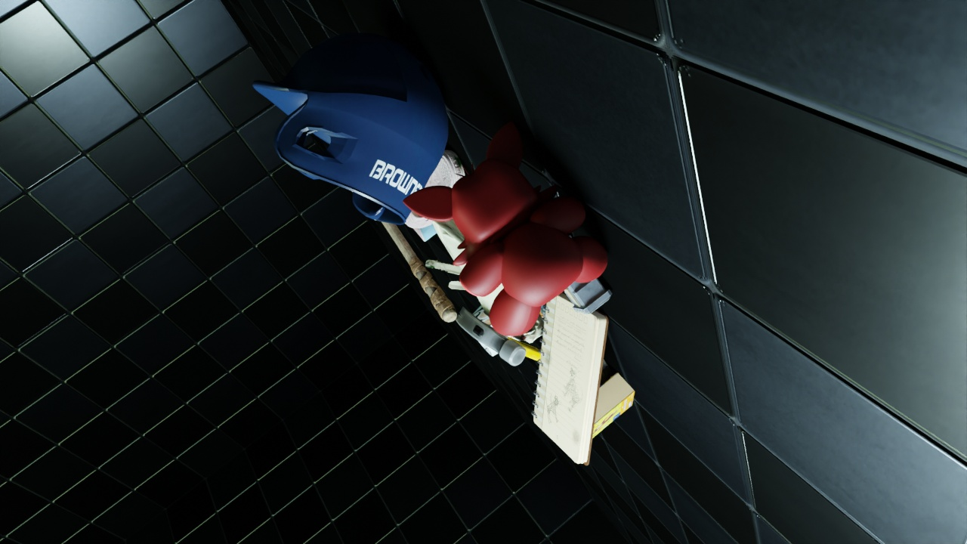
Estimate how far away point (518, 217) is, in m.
0.707
